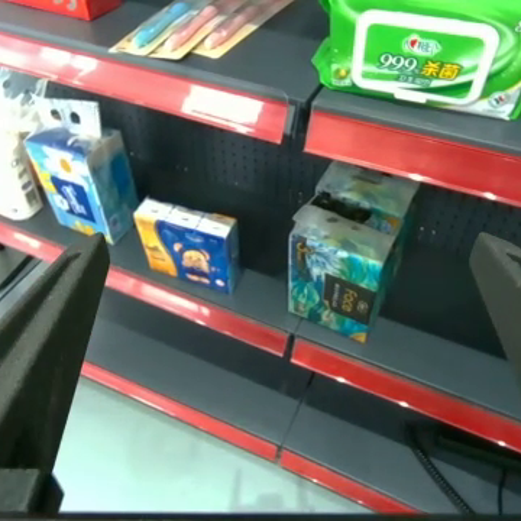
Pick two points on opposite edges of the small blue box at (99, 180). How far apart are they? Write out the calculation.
Actual size ≈ 15.3 cm
Edges: (47, 195), (129, 172)
Apparent size = √((129 - 47)² + (195 - 172)²) = 85 px
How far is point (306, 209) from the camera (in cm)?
62.3
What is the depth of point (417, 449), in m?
0.964
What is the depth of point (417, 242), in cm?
85.1
